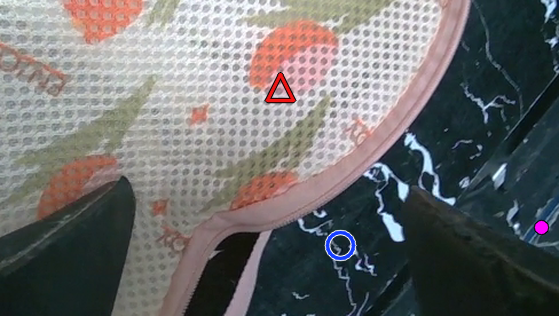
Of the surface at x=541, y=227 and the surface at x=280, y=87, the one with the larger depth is the surface at x=541, y=227.
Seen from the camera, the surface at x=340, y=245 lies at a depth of 229 millimetres.
